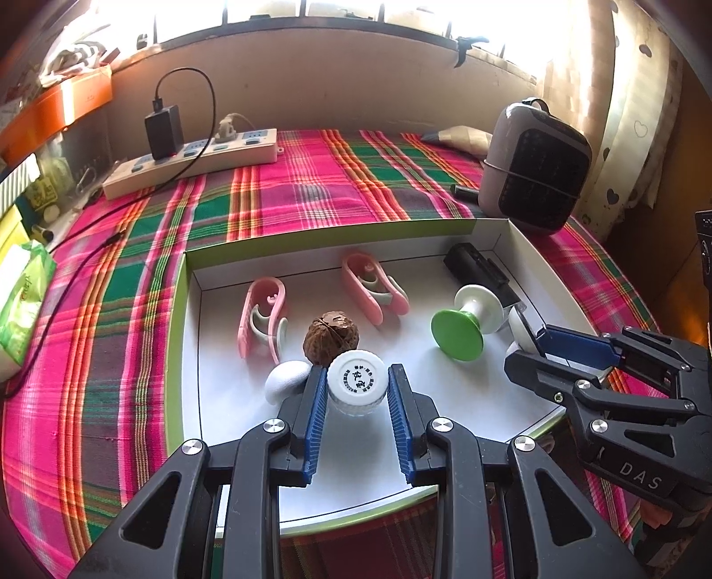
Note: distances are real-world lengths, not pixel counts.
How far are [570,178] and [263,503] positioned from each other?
32.4 centimetres

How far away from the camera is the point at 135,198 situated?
240 mm

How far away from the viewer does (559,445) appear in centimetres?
11.9

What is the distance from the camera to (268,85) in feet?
1.153

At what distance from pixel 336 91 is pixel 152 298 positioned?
1.512ft

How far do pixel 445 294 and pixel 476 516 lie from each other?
0.500 ft

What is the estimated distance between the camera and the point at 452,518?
0.043 metres

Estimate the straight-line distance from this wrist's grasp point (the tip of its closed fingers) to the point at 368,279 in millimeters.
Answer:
61

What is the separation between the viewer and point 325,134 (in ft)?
1.221

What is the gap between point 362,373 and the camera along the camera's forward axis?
0.114 metres

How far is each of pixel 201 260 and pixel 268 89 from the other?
0.416 m

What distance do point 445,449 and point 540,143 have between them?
0.847ft

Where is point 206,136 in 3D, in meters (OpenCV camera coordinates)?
(-0.276, -0.308, 0.385)

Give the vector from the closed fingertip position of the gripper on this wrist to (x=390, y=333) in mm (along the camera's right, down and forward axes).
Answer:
(20, -17, 27)

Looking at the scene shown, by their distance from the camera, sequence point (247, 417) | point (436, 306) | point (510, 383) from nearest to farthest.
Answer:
point (247, 417) → point (510, 383) → point (436, 306)

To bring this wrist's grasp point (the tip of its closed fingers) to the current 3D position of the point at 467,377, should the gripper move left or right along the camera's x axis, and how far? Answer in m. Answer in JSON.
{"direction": "right", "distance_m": 0.064}

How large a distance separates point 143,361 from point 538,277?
0.279 metres

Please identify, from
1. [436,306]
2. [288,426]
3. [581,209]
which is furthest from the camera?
[581,209]

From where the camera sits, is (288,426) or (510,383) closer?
(288,426)

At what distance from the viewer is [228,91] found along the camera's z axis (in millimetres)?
336

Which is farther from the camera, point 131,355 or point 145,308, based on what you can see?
point 145,308

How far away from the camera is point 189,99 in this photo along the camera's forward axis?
1.045 feet

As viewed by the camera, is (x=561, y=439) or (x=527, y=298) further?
(x=527, y=298)

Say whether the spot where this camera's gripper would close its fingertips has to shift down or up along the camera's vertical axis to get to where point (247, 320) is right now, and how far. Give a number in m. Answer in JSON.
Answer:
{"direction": "up", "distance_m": 0.025}

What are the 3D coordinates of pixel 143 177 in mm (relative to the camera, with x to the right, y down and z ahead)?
(-268, -158, 241)

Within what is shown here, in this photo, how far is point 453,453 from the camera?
6.5 centimetres

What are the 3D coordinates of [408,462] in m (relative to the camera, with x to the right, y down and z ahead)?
(0.015, 0.046, 0.069)
